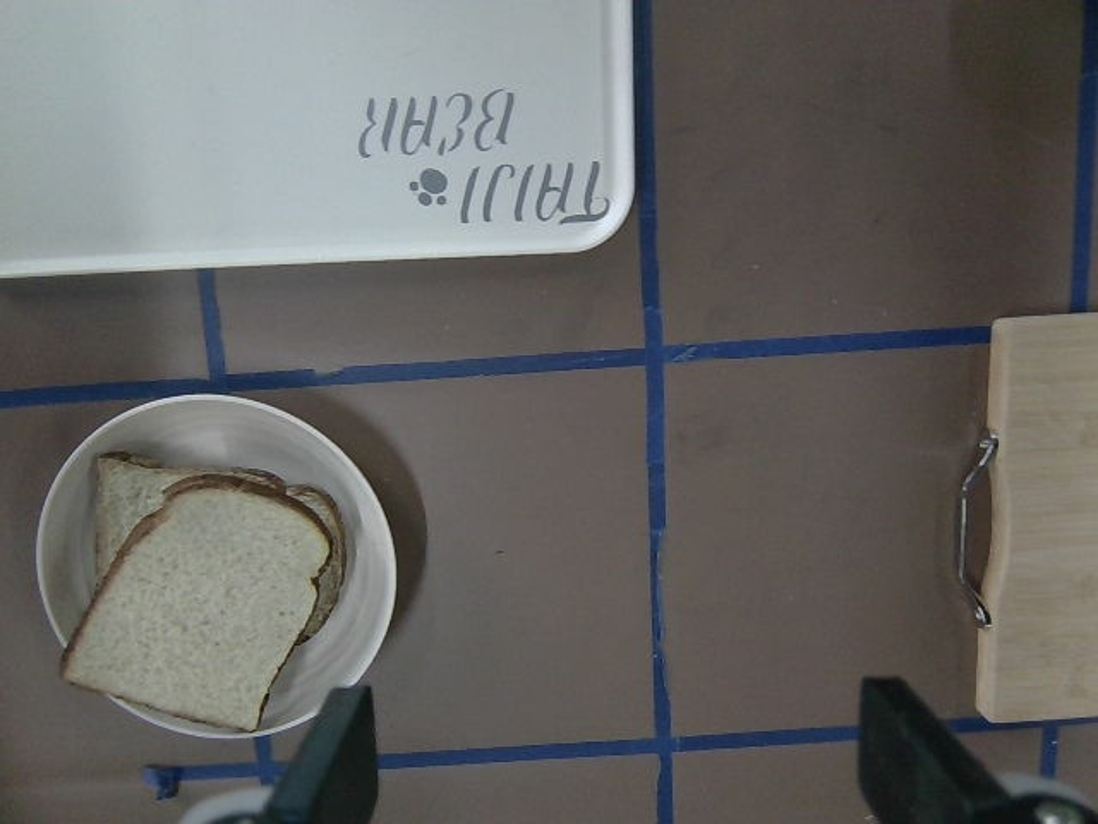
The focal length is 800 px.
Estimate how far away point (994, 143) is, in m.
0.427
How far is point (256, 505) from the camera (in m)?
0.421
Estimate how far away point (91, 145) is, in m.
0.426
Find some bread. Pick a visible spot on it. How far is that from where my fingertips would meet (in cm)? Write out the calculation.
Where the fingertips would meet: at (611, 699), depth ≈ 16.0 cm
Bread: at (196, 617), depth ≈ 42.4 cm
Ahead = object depth − fingertip depth = 42.4 − 16.0 = 26.4 cm
Right of the fingertips ≈ -20.1 cm
Down from the fingertips ≈ 5.1 cm
Distance = √(ahead² + right² + down²) = √(26.4² + (-20.1)² + 5.1²) = 33.6 cm
